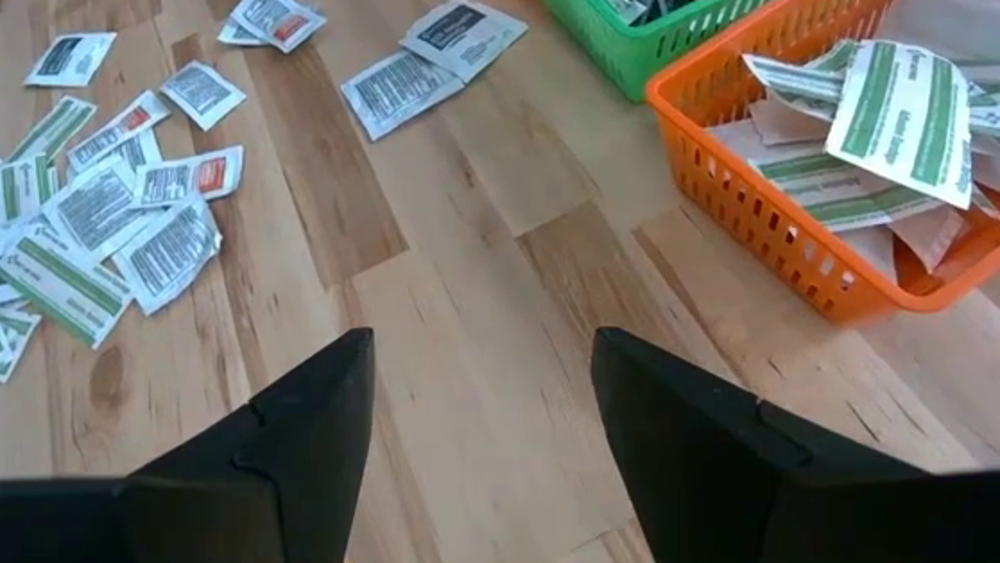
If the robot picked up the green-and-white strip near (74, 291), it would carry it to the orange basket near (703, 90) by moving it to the right in the frame.
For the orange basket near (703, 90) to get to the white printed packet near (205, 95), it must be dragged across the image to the left.
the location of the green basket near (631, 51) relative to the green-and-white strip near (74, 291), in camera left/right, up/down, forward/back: 26 centimeters right, 10 centimeters up and 6 centimeters back
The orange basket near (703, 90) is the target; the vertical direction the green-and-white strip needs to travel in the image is up.
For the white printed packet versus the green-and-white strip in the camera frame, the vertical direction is up.
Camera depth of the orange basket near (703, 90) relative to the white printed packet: closer.
